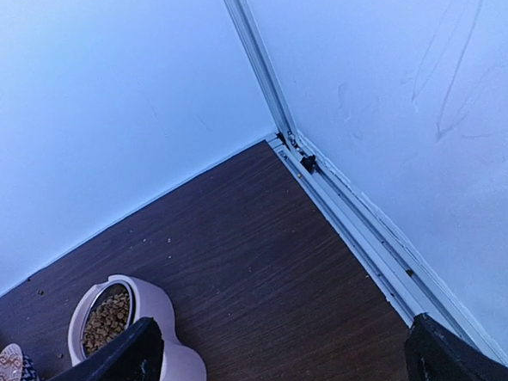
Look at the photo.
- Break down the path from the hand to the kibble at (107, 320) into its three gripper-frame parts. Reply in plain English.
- It's 21.2 cm left, 18.4 cm down and 13.1 cm forward.
